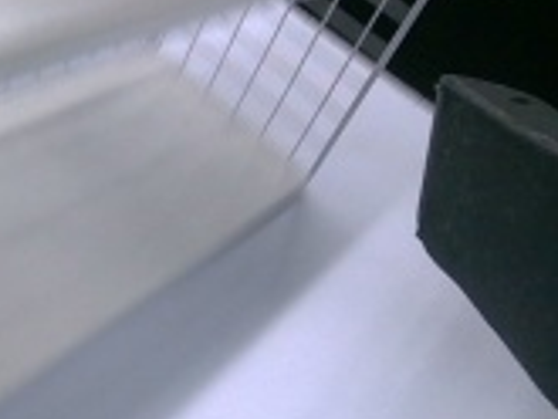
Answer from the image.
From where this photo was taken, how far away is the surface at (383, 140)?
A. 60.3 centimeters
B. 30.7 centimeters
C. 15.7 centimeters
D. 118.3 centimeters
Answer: A
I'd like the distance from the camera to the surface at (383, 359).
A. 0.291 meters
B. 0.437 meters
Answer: B
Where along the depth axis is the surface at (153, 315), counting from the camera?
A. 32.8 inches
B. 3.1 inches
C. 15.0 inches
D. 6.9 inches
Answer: C
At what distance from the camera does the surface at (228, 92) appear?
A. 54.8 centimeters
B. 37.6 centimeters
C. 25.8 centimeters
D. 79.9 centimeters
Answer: A
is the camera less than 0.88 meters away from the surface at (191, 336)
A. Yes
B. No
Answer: A
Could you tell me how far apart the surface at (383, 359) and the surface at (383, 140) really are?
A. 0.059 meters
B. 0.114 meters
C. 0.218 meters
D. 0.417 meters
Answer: C
